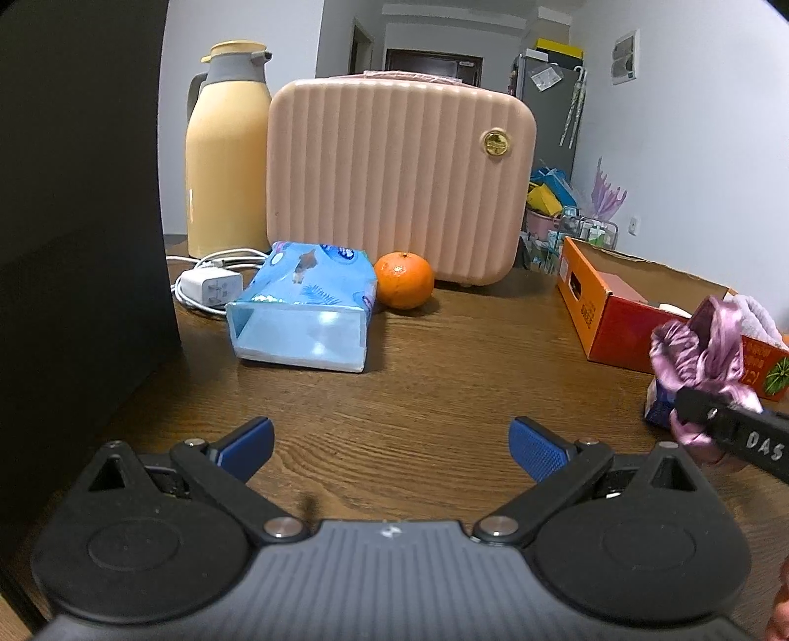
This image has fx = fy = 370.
**Where would you grab the box @ x=615, y=323, its right or left side, to pull it out toward the nearest side edge of the image? Return JSON.**
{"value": "right"}

**If this photo were mirrored left to right, would the part of the box @ x=615, y=323 end up on the left half? Return JSON.**
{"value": "yes"}

